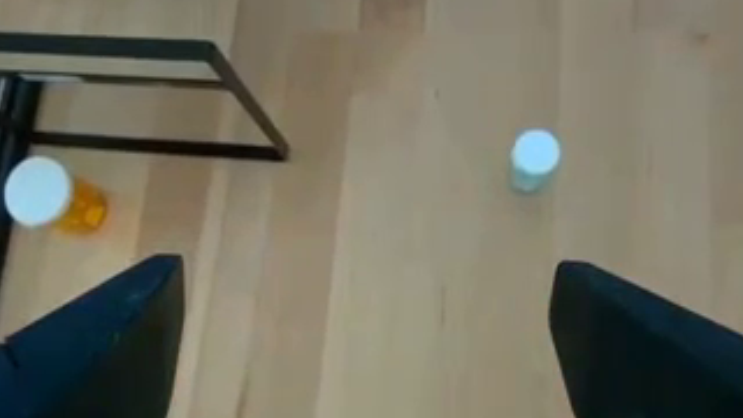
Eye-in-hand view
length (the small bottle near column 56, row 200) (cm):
7.2
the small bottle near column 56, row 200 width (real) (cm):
3.9
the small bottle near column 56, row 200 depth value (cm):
48.1
